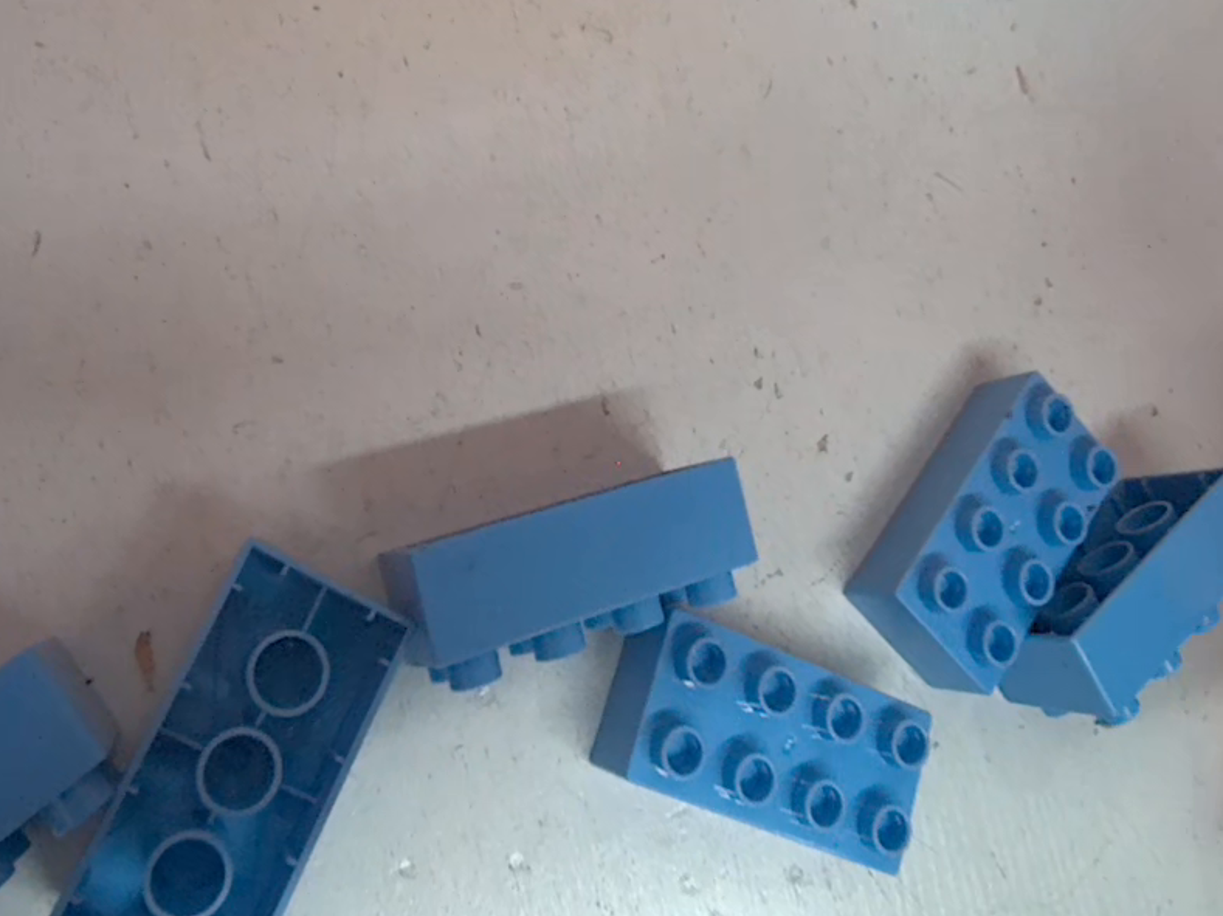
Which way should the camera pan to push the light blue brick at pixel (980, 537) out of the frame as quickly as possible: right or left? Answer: left
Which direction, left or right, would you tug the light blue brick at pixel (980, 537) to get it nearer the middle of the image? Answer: left
